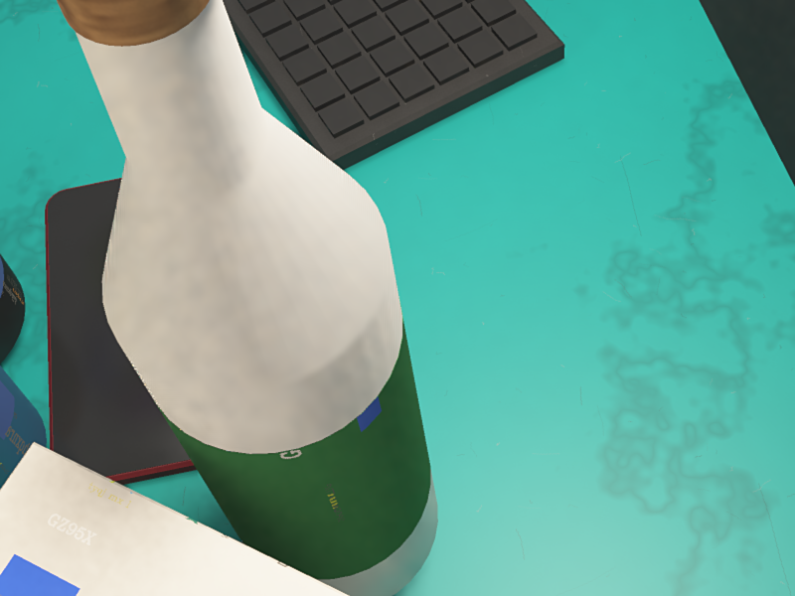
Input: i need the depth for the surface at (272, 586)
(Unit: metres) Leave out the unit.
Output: 0.304
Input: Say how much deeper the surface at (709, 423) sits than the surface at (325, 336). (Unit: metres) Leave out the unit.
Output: 0.185
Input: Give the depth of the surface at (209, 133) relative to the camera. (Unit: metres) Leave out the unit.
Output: 0.242
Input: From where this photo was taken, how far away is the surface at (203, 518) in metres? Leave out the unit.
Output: 0.473
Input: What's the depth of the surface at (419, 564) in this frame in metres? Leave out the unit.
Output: 0.449
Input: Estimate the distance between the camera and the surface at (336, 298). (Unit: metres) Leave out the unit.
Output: 0.286
